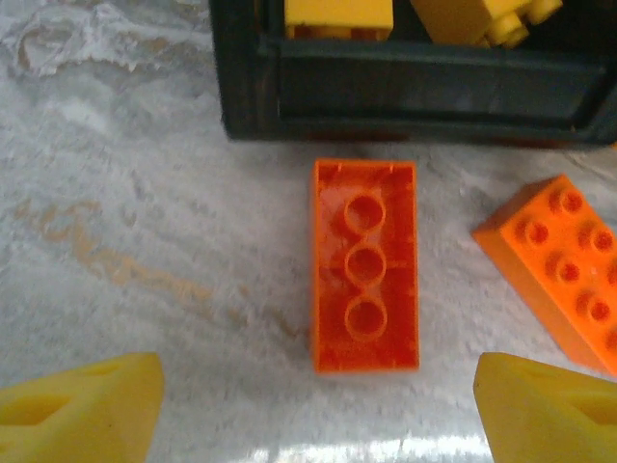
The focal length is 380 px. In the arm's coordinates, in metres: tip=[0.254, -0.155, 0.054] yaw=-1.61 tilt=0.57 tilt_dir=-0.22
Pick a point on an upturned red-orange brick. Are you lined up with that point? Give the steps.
Upturned red-orange brick: pixel (364, 265)
Going straight down, the gripper lands at: (310, 357)
Offset right in the image ≈ 0.017 m
Offset up in the image ≈ 0.028 m
Image right, in the arm's axes = (cos(yaw), sin(yaw)) = (cos(-1.61), sin(-1.61)) = (-0.039, -0.999)
Image up, in the arm's axes = (-sin(yaw), cos(yaw)) = (0.999, -0.039)
Move = offset right × image right + offset up × image up = 0.017 × (-0.039, -0.999) + 0.028 × (0.999, -0.039) = (0.027, -0.018) m
Target = tip + move = (0.254, -0.155) + (0.027, -0.018) = (0.281, -0.173) m
Distance to move = √(0.027² + (-0.018)²) = 0.032 m
Lined up (within 0.02 m)? 0.032 ≥ 0.02, so no
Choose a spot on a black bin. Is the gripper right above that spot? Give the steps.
Black bin: pixel (405, 92)
Going straight down, the gripper lands at: (310, 357)
Offset right in the image ≈ 0.024 m
Offset up in the image ≈ 0.074 m
Image right, in the arm's axes = (cos(yaw), sin(yaw)) = (cos(-1.61), sin(-1.61)) = (-0.039, -0.999)
Image up, in the arm's axes = (-sin(yaw), cos(yaw)) = (0.999, -0.039)
Move = offset right × image right + offset up × image up = 0.024 × (-0.039, -0.999) + 0.074 × (0.999, -0.039) = (0.073, -0.027) m
Target = tip + move = (0.254, -0.155) + (0.073, -0.027) = (0.327, -0.182) m
Distance to move = √(0.073² + (-0.027)²) = 0.078 m
Lined up (within 0.02 m)? 0.078 ≥ 0.02, so no
